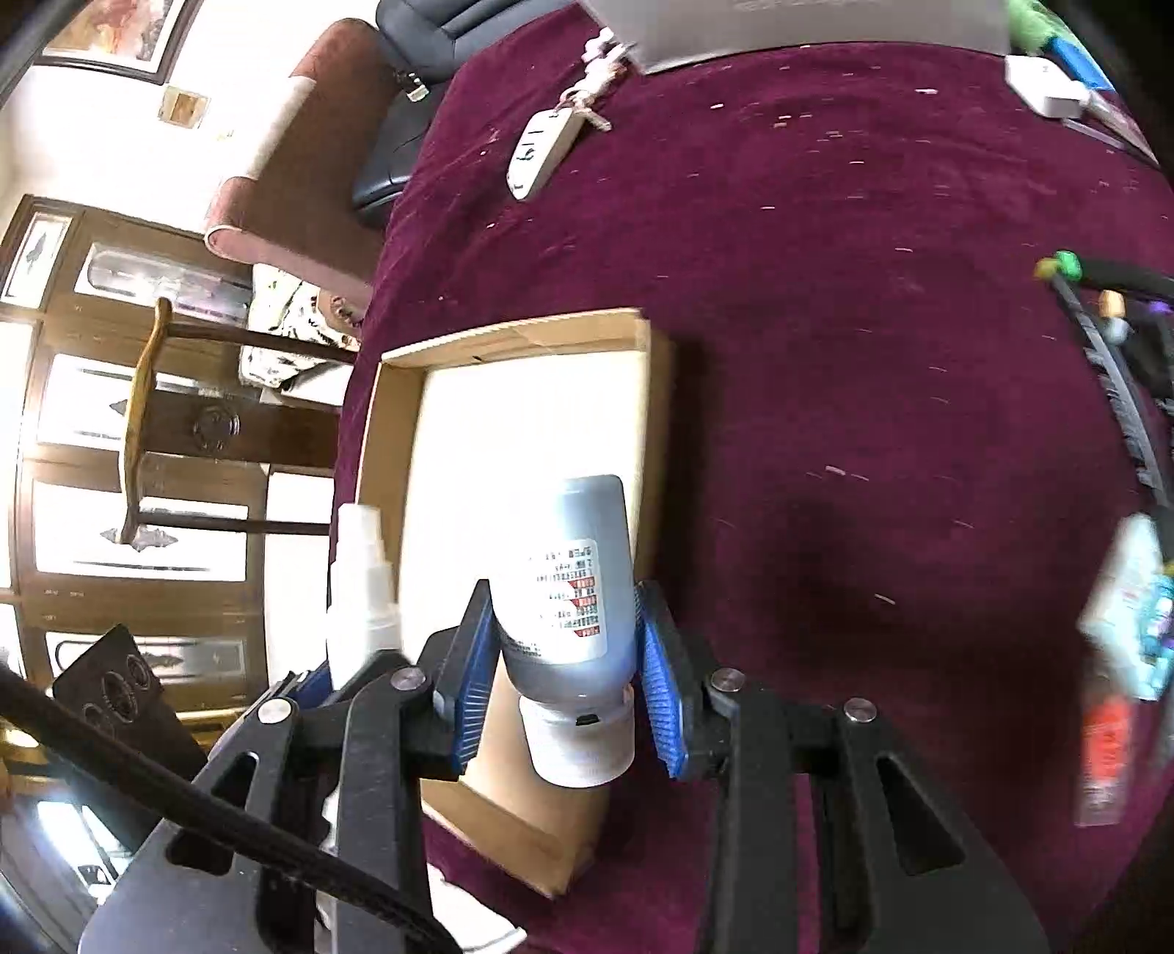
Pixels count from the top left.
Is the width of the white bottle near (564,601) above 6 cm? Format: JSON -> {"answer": false}
